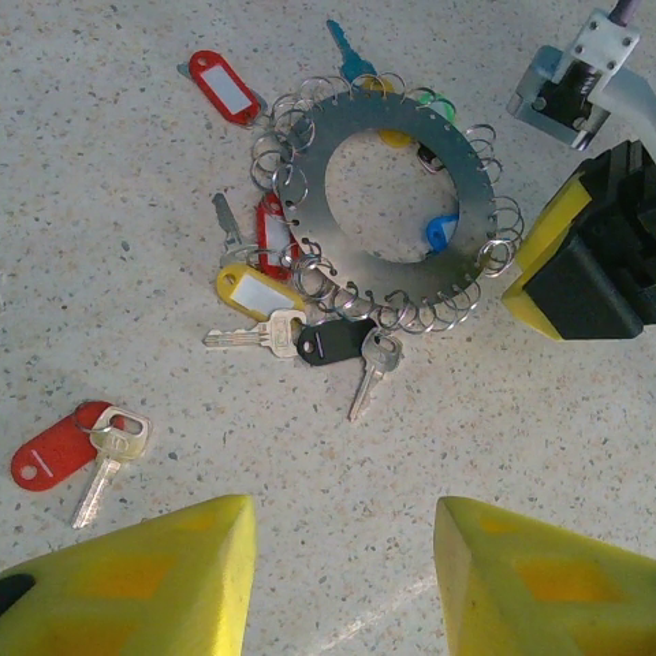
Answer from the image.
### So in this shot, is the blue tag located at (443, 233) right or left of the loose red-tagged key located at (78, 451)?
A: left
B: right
B: right

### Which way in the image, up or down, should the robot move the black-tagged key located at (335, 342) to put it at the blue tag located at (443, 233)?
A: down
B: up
B: up

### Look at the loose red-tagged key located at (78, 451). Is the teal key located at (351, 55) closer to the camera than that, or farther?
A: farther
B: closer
A: farther

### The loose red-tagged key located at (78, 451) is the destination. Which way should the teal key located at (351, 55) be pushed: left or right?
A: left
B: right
A: left

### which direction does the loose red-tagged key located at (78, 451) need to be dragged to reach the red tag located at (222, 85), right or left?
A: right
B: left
A: right

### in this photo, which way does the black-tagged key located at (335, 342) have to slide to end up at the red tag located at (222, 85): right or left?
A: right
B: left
B: left

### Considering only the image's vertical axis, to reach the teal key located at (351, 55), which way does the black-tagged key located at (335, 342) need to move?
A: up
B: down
A: up

